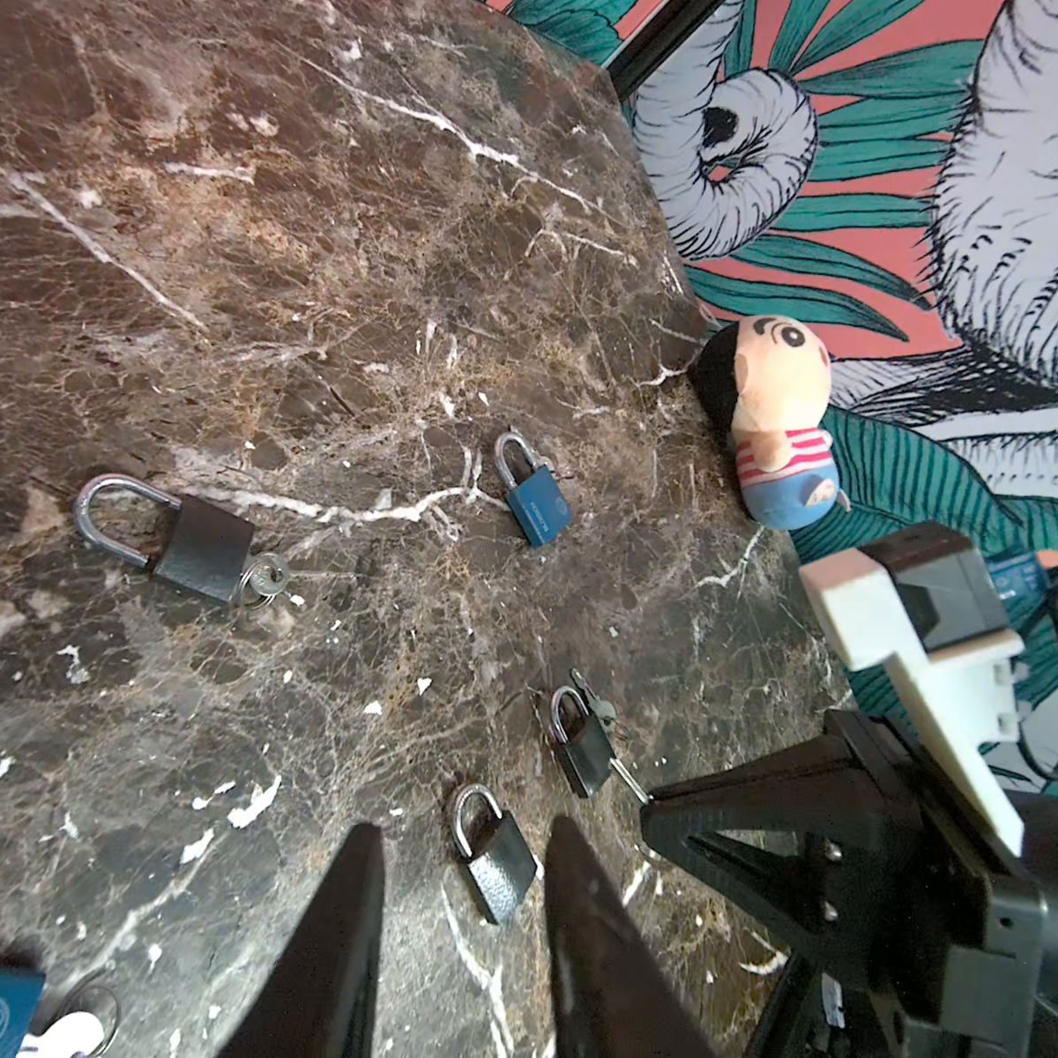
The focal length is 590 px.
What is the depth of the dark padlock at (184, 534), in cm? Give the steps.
Real size ≈ 3.0 cm
Endpoints: (164, 580), (200, 500)
Size in pixels = √((200 − 164)² + (580 − 500)²) = 88 px
Distance = focal length × real size ÷ size in pixels = 590 × 3.0 ÷ 88 = 20.1 cm
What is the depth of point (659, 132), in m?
0.68
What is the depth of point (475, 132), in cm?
43.4
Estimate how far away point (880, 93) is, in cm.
53.5
